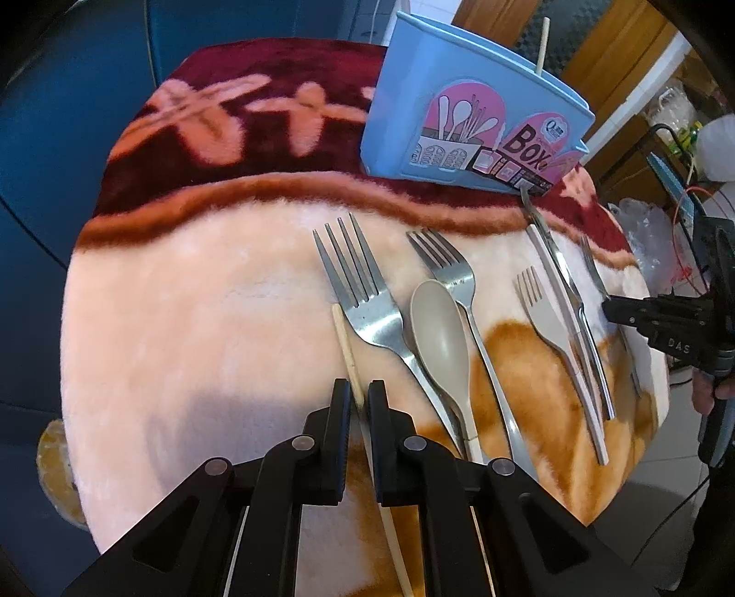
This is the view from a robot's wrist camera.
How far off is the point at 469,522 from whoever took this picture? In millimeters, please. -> roughly 48 millimeters
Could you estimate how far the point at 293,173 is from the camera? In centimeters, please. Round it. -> roughly 15 centimeters
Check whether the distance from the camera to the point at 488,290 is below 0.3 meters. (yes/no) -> yes
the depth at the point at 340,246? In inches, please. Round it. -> roughly 5 inches
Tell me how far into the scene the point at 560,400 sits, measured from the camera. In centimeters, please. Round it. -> roughly 14 centimeters
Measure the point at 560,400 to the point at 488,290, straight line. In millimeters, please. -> roughly 88 millimeters
